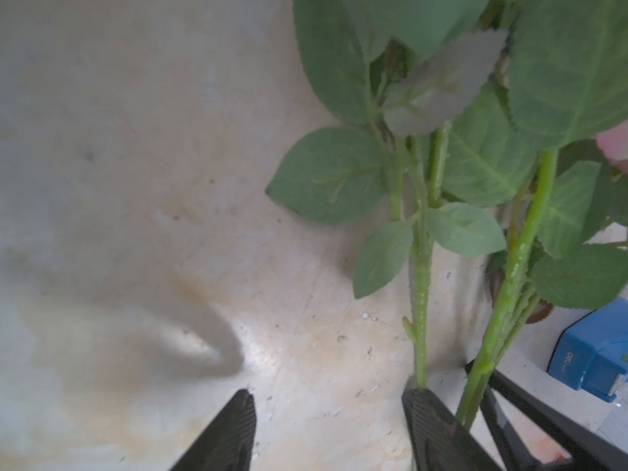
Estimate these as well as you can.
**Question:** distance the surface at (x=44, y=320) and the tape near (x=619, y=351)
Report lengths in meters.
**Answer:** 0.373

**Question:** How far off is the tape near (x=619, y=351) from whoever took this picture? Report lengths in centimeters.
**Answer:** 21.7

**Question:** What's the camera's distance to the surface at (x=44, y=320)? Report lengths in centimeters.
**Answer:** 7.1

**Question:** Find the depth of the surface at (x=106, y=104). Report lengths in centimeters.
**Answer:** 6.2

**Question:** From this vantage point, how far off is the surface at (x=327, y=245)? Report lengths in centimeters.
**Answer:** 9.8

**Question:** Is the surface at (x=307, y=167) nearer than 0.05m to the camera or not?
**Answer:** no

